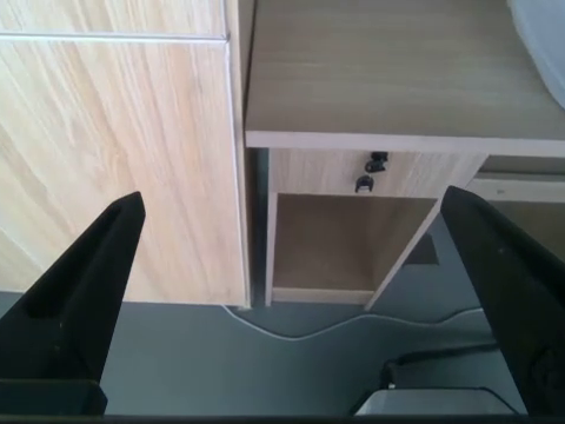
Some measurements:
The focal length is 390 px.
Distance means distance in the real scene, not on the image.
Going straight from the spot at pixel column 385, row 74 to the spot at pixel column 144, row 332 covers 0.843 m.
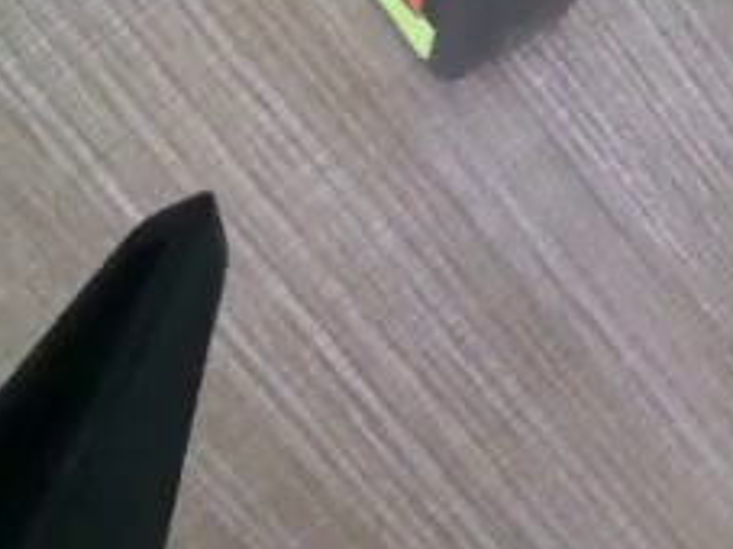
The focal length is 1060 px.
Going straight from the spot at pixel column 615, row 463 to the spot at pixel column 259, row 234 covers 0.088 m.
